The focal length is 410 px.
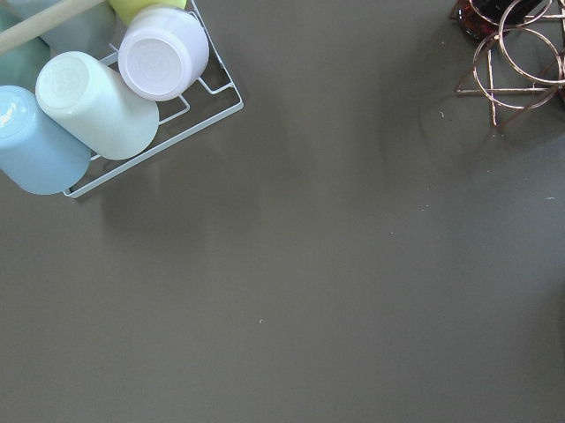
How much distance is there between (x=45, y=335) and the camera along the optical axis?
455 millimetres

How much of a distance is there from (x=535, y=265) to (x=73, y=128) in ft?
1.531

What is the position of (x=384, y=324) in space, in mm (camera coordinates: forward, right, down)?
(436, 108, 118)

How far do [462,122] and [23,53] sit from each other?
45.0cm

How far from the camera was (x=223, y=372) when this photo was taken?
439mm

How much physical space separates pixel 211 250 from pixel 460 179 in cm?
28.5

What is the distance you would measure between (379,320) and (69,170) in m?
0.339

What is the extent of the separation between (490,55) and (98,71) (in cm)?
41.3

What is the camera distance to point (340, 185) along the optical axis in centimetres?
45.7

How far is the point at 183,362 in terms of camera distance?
0.443 m

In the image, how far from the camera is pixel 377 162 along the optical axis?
458 millimetres

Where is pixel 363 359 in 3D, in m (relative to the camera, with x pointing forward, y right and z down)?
(0.433, 0.085, 0.154)

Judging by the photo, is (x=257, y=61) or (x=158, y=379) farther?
(x=257, y=61)

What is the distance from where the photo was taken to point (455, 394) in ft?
1.390

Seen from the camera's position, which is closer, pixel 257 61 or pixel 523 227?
pixel 523 227

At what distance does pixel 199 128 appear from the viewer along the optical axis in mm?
472

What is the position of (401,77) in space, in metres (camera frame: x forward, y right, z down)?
(0.468, 0.135, -0.155)

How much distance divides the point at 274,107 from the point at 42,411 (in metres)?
0.422

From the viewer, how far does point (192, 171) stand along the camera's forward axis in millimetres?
469

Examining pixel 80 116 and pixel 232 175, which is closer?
pixel 80 116

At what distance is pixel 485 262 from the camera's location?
0.438m

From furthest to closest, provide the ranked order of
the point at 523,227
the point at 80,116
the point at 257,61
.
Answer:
the point at 257,61 → the point at 523,227 → the point at 80,116

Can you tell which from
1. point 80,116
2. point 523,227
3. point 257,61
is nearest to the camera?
point 80,116
